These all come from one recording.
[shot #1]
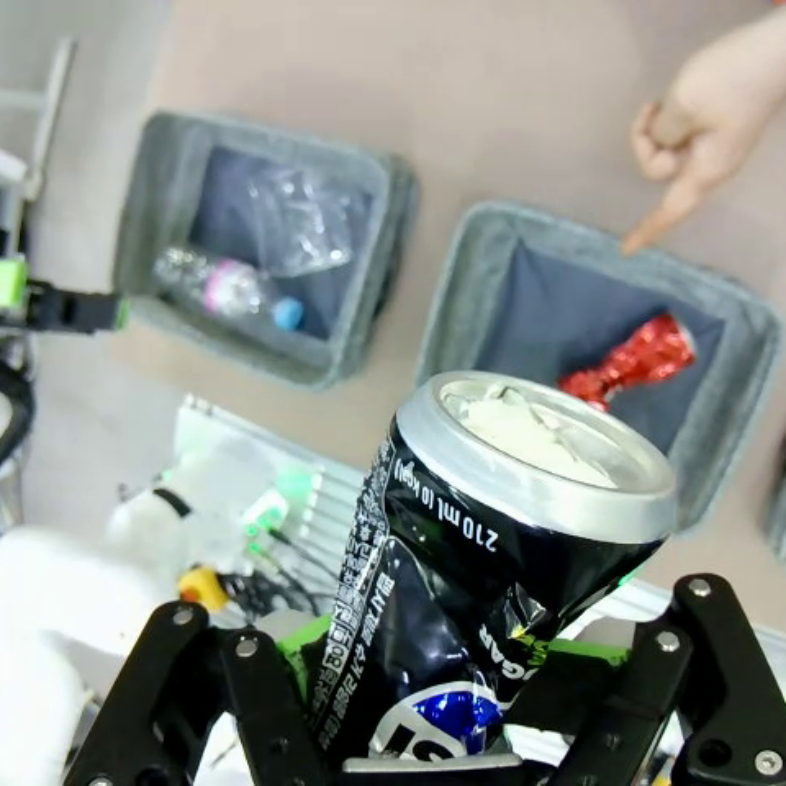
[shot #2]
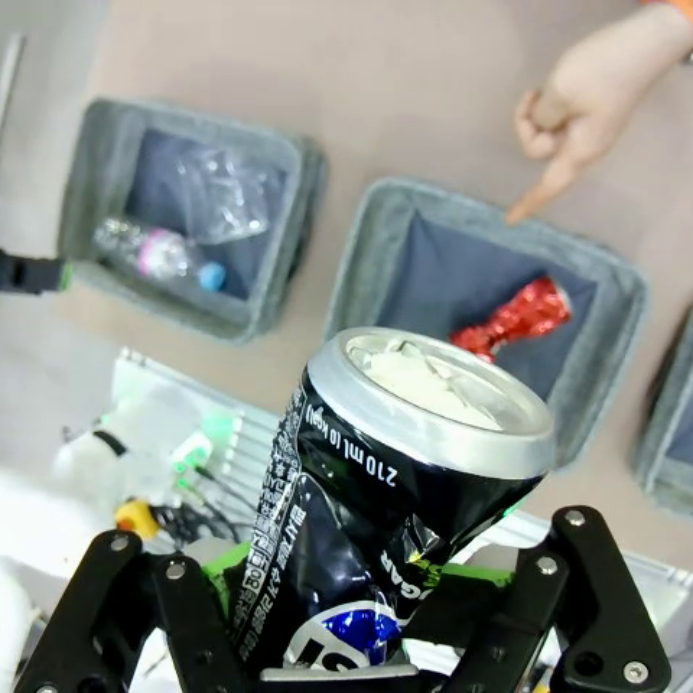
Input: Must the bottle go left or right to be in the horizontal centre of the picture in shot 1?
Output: Right
